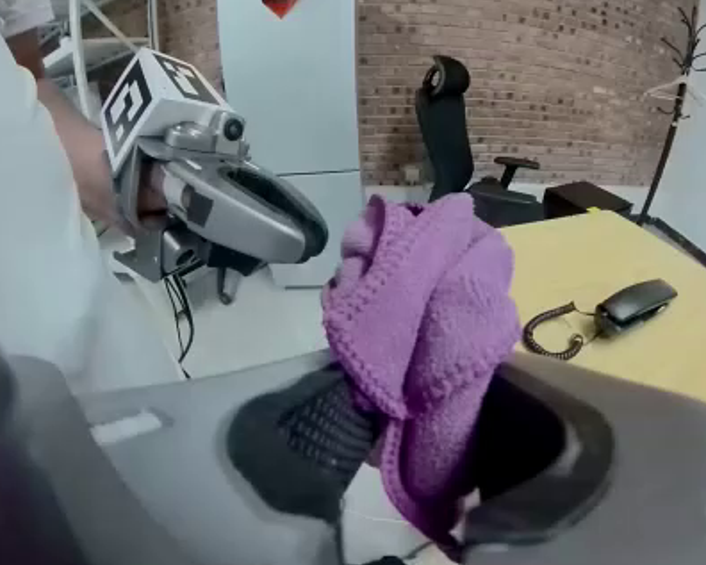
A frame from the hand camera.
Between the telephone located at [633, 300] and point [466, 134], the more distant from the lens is point [466, 134].
